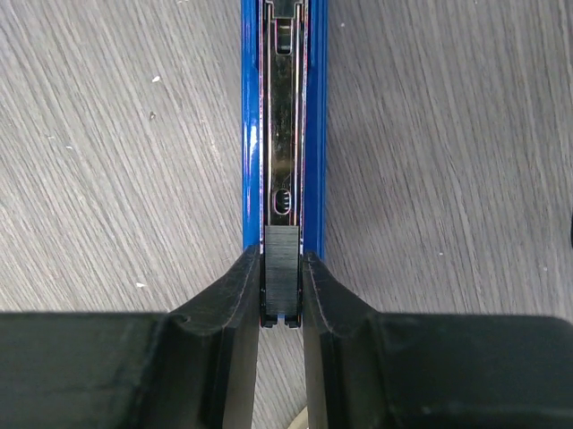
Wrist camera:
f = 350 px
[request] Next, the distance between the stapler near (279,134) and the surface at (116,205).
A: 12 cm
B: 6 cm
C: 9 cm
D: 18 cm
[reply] C: 9 cm
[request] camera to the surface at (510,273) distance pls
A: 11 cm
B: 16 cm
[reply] B: 16 cm
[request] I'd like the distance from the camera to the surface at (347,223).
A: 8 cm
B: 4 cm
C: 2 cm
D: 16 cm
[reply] D: 16 cm
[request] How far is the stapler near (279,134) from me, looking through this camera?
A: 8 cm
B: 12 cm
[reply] B: 12 cm
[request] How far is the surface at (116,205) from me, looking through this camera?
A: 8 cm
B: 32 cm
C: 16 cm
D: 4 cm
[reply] C: 16 cm
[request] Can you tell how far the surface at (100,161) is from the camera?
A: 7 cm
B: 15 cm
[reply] B: 15 cm
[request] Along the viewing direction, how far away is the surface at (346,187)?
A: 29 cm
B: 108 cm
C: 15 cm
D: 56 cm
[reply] C: 15 cm
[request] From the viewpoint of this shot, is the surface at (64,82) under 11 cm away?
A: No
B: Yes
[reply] A: No
